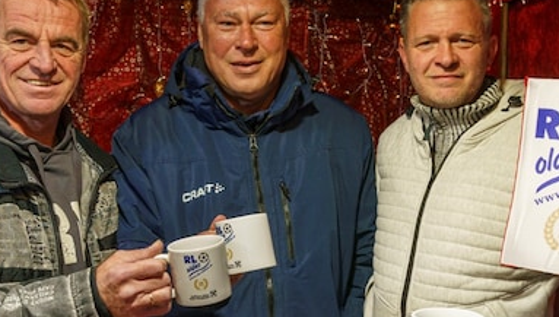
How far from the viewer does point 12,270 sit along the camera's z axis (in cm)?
144

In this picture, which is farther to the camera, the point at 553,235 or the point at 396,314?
the point at 396,314

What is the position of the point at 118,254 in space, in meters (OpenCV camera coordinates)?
(-0.30, 0.18, 1.22)

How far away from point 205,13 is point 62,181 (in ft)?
2.24

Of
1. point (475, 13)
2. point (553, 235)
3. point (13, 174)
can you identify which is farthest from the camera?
point (475, 13)

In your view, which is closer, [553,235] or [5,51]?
[553,235]

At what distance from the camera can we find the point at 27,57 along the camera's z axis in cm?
157

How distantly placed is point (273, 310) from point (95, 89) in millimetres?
2033

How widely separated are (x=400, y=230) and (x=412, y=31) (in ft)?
1.80

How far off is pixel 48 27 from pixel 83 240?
1.72 feet

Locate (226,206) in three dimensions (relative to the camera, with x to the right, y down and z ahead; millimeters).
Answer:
(-144, 133, 1788)

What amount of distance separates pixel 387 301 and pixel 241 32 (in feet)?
2.84

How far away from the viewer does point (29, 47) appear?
1.59 meters

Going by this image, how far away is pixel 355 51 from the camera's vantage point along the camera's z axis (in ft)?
12.6

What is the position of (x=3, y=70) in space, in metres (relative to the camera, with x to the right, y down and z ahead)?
(-0.66, -0.21, 1.58)

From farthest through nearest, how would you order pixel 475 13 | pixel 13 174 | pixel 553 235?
pixel 475 13
pixel 13 174
pixel 553 235

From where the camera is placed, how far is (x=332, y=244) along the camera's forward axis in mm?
1823

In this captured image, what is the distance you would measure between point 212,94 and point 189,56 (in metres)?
0.22

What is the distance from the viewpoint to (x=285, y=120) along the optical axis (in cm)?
191

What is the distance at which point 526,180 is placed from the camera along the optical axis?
128 centimetres

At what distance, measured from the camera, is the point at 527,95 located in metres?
1.29

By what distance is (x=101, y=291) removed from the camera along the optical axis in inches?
48.1

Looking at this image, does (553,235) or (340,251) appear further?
(340,251)
